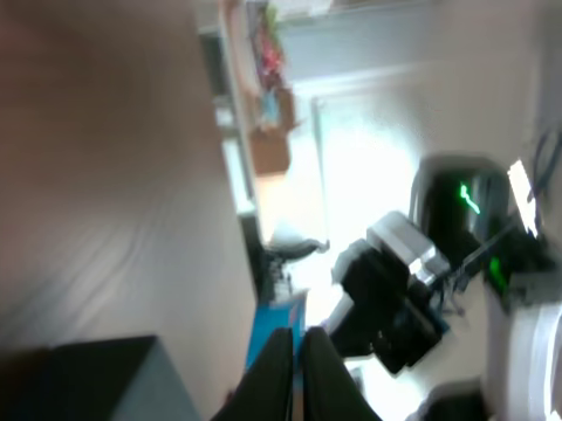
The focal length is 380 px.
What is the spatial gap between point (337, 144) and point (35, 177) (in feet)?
9.37

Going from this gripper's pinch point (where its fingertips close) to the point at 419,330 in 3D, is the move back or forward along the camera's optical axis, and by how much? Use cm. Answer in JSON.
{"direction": "forward", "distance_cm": 18.8}

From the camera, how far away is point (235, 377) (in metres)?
0.81

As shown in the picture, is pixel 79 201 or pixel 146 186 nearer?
pixel 79 201

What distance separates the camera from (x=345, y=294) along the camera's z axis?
0.29m

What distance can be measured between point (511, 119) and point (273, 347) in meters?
3.51

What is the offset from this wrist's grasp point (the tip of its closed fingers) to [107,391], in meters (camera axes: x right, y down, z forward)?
(-0.110, 0.078, 0.143)

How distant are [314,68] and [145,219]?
8.873 feet

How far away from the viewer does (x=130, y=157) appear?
441 mm

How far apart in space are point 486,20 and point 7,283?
134.60 inches

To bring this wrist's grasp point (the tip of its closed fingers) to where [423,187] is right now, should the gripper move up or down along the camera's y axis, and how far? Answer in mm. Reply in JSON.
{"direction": "up", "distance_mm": 54}

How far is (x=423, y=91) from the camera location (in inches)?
115.40

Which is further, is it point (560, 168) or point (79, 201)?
point (560, 168)

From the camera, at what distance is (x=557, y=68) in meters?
2.80

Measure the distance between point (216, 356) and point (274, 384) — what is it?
669 millimetres

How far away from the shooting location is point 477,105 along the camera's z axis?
2.95 metres

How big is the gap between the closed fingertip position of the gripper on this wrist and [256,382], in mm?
32

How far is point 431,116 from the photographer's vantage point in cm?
297.4

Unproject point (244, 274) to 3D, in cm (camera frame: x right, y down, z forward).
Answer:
(-9.3, 16.4, 98.2)

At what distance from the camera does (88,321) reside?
0.34m

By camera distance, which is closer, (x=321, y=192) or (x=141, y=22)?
(x=141, y=22)

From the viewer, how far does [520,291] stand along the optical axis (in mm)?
320

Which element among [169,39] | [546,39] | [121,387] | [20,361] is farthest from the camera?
[546,39]

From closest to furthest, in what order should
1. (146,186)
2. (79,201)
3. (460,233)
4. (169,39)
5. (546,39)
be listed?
(460,233) < (79,201) < (146,186) < (169,39) < (546,39)

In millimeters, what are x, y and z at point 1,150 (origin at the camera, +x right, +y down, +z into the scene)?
(-189, -41, 263)

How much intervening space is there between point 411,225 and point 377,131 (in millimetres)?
2904

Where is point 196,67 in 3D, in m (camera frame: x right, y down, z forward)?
(-0.161, -0.274, 0.730)
